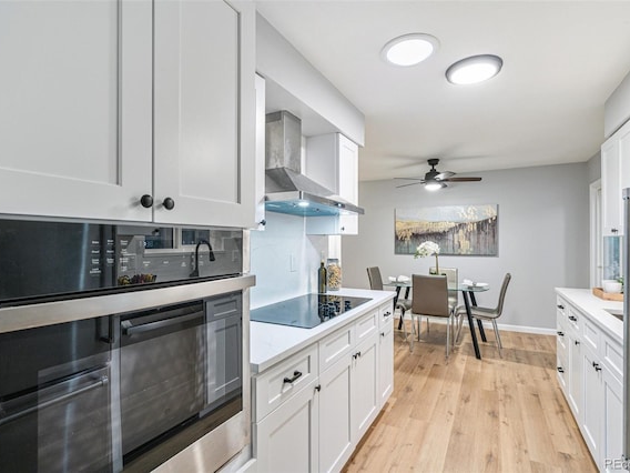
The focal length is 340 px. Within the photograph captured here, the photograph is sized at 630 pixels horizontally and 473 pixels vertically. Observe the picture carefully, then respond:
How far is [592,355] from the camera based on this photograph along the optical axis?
2.04 meters

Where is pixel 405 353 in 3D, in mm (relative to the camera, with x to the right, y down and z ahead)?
(1099, 1421, 4130)

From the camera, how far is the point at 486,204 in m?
5.30

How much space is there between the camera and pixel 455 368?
3.67 meters

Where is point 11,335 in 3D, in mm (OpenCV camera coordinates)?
(-521, 171, 597)

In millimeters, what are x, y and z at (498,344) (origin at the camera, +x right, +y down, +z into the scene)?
(2238, 1318, 4127)

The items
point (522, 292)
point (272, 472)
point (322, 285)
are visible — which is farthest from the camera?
point (522, 292)

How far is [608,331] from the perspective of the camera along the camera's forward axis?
1.76m

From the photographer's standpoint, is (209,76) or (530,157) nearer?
(209,76)

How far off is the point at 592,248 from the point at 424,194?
7.88ft

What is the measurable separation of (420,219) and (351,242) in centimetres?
133

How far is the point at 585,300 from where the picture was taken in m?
2.55

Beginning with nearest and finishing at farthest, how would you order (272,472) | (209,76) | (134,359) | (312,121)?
(134,359)
(209,76)
(272,472)
(312,121)

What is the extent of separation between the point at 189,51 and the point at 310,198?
0.99 m

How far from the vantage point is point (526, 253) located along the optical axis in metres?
5.06

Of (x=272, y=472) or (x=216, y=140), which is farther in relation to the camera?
(x=272, y=472)

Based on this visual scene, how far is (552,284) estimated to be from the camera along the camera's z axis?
193 inches

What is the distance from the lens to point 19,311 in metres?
0.59

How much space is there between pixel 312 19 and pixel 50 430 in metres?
1.87

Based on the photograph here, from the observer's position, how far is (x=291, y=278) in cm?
258

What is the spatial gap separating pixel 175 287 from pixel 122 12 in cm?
64

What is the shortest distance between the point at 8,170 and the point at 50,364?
1.18ft

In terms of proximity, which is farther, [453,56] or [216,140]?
[453,56]
